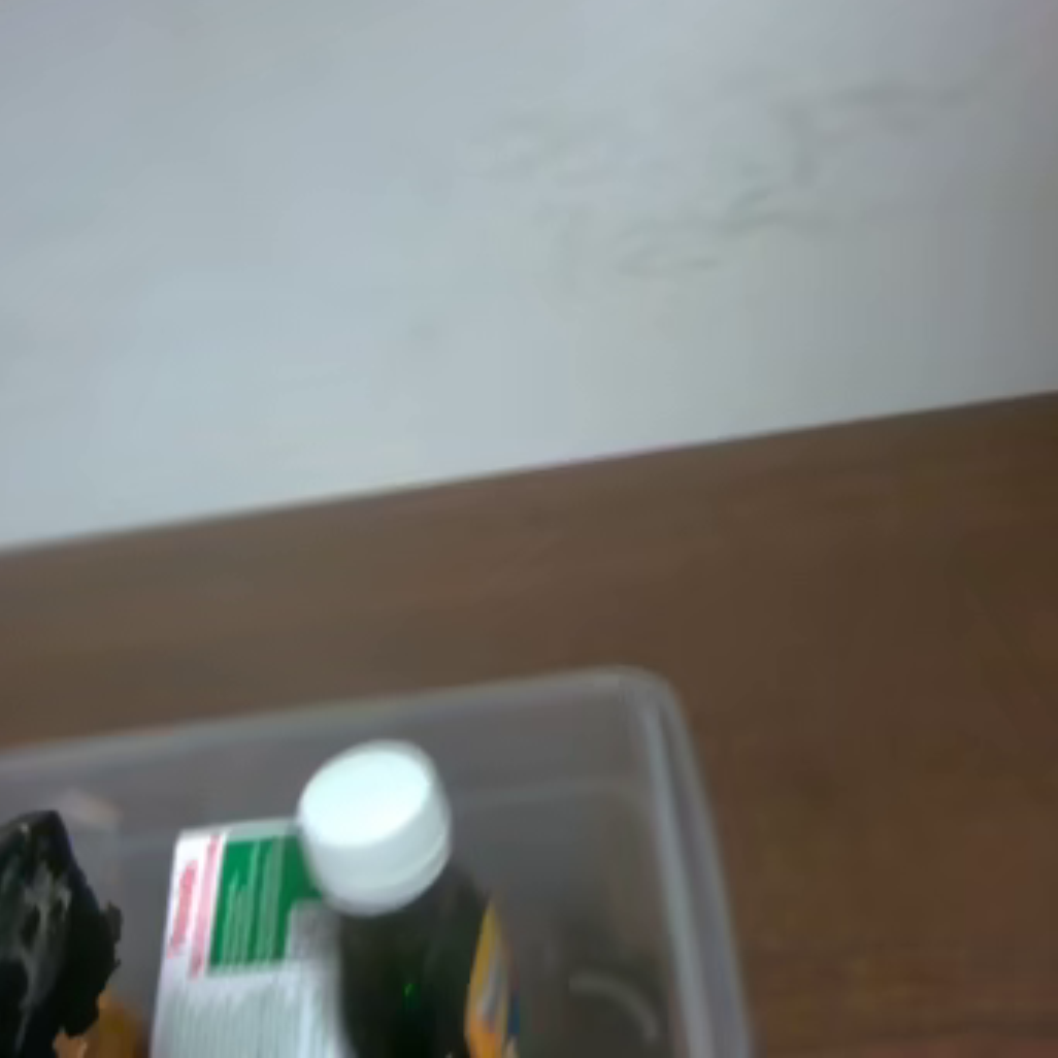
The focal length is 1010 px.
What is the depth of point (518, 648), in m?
0.467
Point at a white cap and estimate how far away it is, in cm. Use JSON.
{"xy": [372, 821], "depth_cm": 21.0}
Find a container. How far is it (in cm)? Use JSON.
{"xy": [558, 750], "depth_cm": 27.7}
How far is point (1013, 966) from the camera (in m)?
0.282
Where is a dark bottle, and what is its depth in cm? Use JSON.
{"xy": [422, 954], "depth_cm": 22.0}
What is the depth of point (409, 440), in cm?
64.9
